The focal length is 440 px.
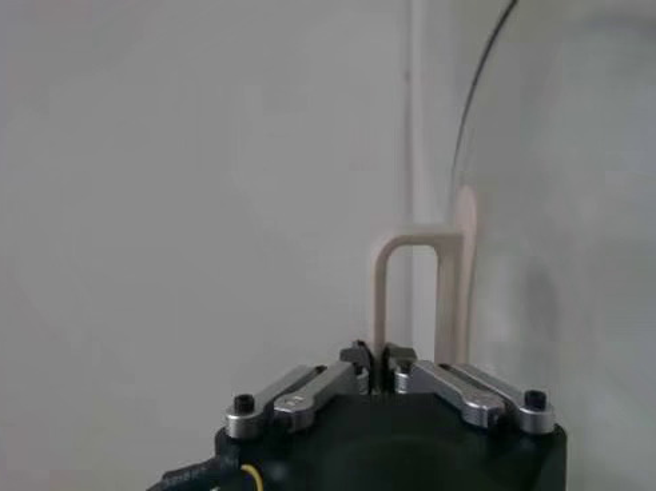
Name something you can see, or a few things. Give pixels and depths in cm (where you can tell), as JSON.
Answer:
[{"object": "cream bar handle", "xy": [380, 296]}, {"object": "lid", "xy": [616, 202], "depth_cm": 16.5}]

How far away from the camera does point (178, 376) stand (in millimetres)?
609

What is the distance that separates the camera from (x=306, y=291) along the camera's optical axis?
1.934 feet

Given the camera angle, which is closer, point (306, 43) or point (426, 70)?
point (426, 70)

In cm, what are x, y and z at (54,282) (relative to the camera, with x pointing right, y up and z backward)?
(-35.2, -4.7, -58.0)

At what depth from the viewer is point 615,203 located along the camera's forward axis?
0.166 meters

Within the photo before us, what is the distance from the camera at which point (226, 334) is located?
59.9cm

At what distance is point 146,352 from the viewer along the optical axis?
60.2cm

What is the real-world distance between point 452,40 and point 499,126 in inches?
5.04

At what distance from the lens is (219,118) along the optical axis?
0.546m

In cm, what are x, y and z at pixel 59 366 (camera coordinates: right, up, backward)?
(-36.0, -16.2, -60.3)

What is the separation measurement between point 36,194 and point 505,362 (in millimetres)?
567

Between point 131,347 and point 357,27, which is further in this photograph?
point 131,347

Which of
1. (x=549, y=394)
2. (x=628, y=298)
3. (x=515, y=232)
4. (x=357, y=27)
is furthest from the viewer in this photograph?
(x=357, y=27)

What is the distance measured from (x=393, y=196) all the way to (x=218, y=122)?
235mm

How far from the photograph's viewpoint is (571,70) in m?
0.191

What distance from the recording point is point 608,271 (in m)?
0.172

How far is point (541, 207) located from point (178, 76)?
1.517 feet
